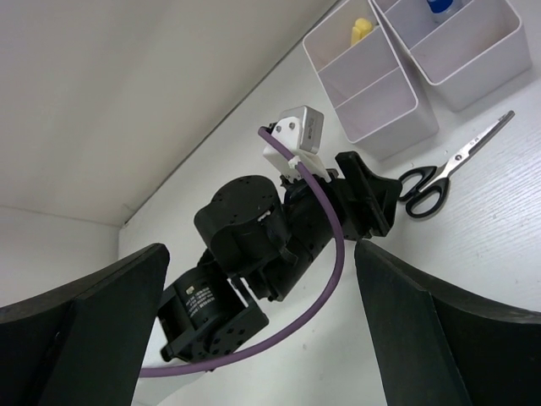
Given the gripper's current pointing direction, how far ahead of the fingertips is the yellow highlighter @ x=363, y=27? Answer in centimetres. 33.0 centimeters.
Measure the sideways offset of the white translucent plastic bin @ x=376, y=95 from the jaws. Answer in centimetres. 13.5 centimeters right.
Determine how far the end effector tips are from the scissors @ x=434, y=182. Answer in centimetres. 32.7 centimeters.
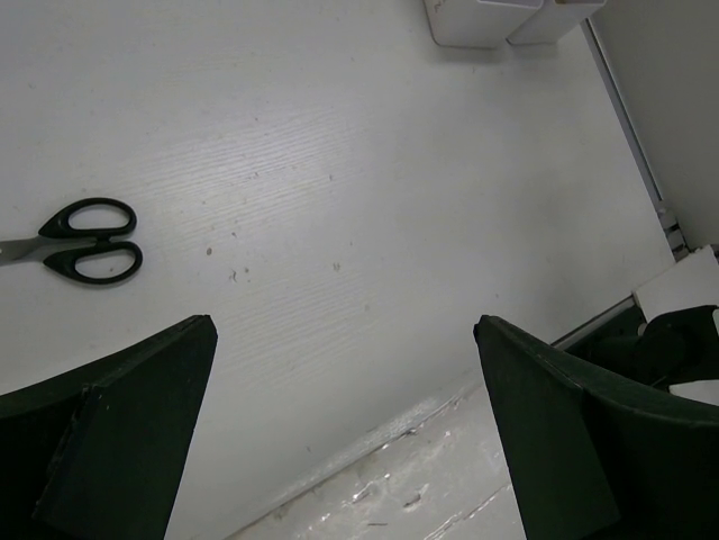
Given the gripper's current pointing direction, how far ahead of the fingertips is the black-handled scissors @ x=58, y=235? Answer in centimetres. 13.4 centimeters.
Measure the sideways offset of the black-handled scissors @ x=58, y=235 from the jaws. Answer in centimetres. 20.7 centimeters left.
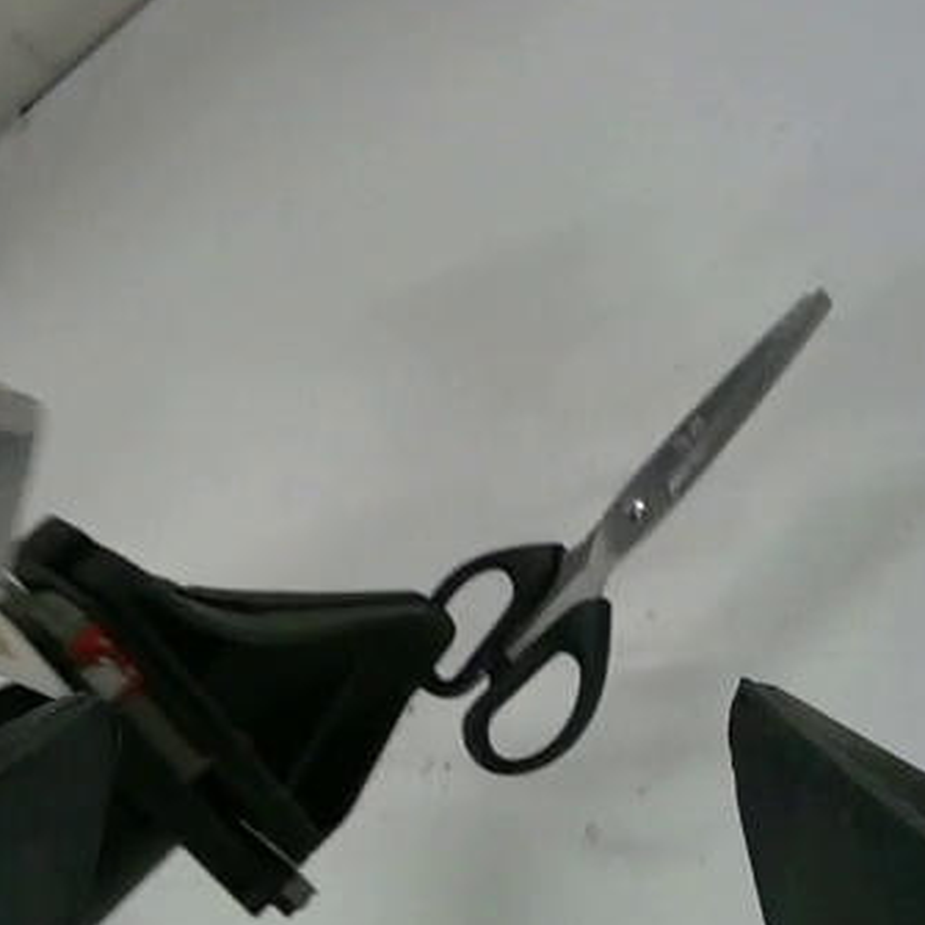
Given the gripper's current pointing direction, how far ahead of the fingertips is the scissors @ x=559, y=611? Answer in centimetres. 10.9 centimeters.
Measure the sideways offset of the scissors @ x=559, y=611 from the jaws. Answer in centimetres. 3.4 centimeters right.
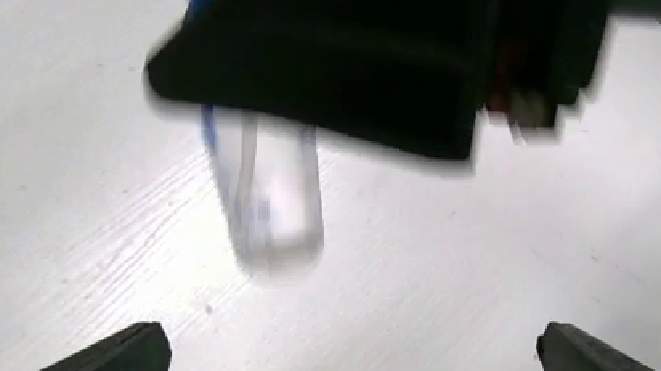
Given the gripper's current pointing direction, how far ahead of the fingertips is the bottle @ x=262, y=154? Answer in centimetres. 6.4 centimeters.
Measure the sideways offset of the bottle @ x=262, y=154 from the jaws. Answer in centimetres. 2.9 centimeters left.
